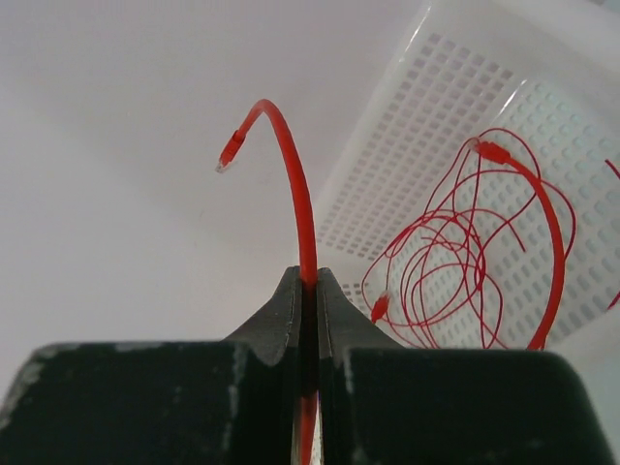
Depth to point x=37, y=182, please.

35 cm.

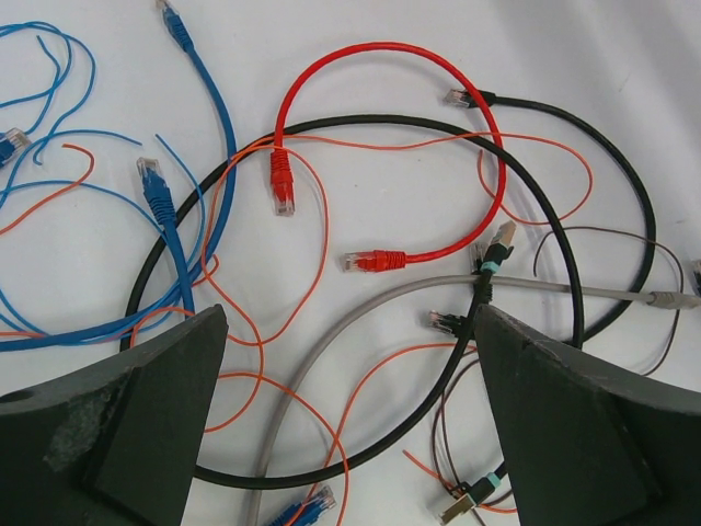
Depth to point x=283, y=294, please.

28 cm.

